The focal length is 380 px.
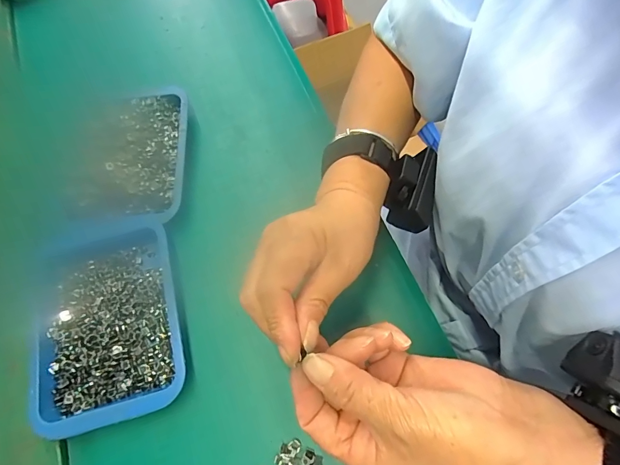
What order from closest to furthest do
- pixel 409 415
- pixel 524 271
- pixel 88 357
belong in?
pixel 409 415 < pixel 524 271 < pixel 88 357

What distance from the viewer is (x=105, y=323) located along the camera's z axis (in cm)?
31.2

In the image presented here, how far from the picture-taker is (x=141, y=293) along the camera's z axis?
1.062 ft

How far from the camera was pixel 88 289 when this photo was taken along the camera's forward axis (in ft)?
1.08

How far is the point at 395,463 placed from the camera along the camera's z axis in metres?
0.19

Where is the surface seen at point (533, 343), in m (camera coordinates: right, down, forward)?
(0.150, 0.075, 0.254)

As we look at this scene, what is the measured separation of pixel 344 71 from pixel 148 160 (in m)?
0.86

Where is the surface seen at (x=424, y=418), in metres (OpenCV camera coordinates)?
(0.055, 0.089, 0.181)

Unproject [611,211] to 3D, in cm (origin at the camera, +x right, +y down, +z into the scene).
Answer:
(14.4, -1.0, 18.1)

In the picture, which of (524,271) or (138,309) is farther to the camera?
(138,309)

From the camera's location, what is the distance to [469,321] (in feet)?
1.22

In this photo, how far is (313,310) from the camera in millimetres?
219

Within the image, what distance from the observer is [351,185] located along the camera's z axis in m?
0.28

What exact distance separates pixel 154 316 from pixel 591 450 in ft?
0.99

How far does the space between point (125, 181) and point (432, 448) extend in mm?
314

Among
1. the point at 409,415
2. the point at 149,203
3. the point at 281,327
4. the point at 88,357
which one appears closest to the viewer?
the point at 409,415

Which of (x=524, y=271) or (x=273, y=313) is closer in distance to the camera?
(x=273, y=313)

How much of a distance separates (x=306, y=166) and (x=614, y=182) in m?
0.25

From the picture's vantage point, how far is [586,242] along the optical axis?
19.2 centimetres

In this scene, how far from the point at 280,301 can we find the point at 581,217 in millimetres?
160

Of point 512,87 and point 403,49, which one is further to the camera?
point 403,49

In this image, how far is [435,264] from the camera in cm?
39.3

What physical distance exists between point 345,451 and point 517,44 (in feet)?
0.80
